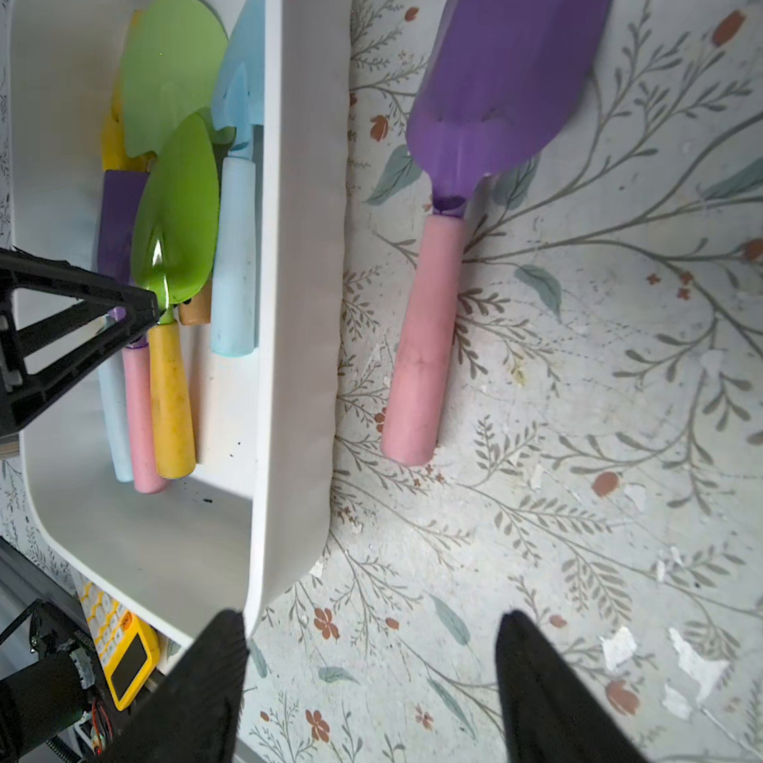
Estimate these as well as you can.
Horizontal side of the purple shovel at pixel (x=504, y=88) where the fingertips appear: left
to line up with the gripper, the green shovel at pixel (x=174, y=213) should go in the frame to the right.
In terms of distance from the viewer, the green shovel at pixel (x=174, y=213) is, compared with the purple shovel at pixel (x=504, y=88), farther.
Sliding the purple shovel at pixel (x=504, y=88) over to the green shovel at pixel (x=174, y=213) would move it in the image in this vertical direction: down.
